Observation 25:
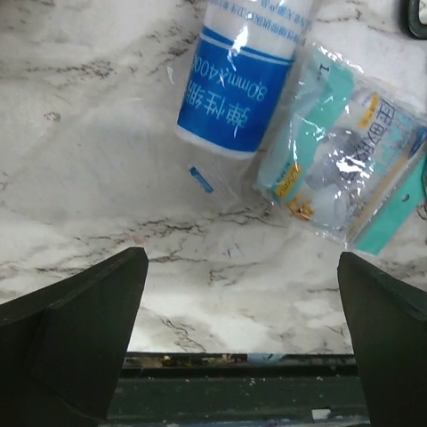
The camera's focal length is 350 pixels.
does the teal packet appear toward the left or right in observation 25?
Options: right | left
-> right
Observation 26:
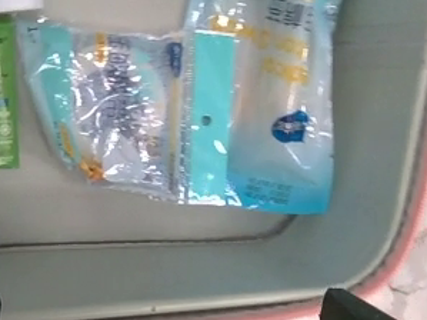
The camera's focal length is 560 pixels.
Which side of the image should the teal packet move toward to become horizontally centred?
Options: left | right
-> right
